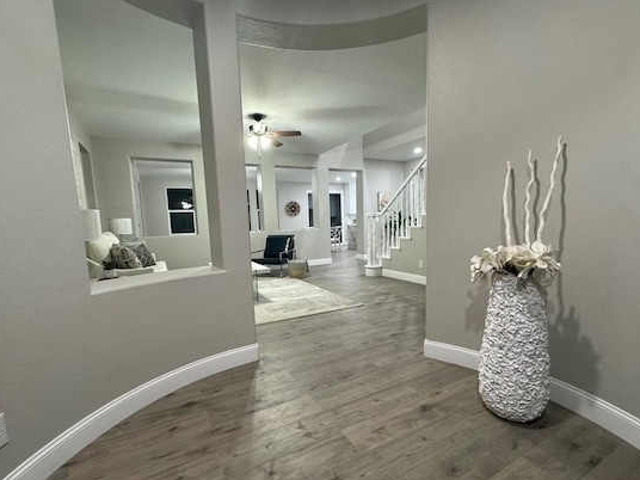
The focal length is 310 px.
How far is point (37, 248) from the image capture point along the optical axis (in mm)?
1317

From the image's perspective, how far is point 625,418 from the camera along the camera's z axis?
1.38 meters

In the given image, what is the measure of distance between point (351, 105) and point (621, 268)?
360 cm

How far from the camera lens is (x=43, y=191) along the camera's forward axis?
4.44ft

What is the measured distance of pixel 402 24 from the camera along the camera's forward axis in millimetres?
2288

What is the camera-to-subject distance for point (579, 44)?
60.6 inches

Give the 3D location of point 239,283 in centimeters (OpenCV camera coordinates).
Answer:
(-57, 32, 220)

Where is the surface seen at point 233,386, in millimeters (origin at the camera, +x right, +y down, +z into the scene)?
(-564, 962, 1972)

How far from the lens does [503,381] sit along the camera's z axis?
1502mm

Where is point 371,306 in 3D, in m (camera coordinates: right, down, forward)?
(0.64, 0.82, 3.74)

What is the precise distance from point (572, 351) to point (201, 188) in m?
5.99

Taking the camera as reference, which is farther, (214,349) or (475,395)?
(214,349)

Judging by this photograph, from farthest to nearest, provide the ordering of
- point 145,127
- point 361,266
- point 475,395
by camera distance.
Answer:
point 361,266 > point 145,127 > point 475,395

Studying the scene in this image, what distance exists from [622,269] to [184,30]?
322cm

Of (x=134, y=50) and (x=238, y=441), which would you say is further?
(x=134, y=50)

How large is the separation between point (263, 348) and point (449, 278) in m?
1.59

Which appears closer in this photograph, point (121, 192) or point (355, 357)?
point (355, 357)

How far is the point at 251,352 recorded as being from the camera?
7.53 ft

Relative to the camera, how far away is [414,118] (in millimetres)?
6076

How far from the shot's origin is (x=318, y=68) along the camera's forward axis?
323 cm

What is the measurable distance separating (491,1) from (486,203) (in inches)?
45.6

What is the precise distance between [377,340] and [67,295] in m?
2.17

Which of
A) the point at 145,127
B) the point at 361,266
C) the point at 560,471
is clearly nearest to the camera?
the point at 560,471
